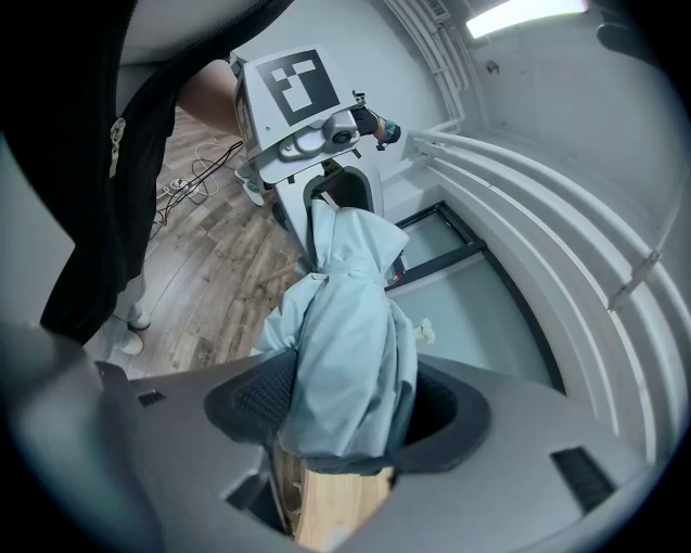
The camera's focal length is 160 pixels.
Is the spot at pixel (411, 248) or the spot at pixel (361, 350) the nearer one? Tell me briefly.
The spot at pixel (361, 350) is the nearer one.
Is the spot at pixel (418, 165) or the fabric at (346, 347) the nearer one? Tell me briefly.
The fabric at (346, 347) is the nearer one.
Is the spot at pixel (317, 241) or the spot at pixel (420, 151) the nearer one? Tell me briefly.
The spot at pixel (317, 241) is the nearer one.
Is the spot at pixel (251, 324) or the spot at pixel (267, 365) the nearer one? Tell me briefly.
The spot at pixel (267, 365) is the nearer one.
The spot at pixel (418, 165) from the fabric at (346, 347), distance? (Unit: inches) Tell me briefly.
Roughly 115.3 inches.
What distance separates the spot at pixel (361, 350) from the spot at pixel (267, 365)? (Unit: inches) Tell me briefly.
Roughly 2.0 inches in a straight line.
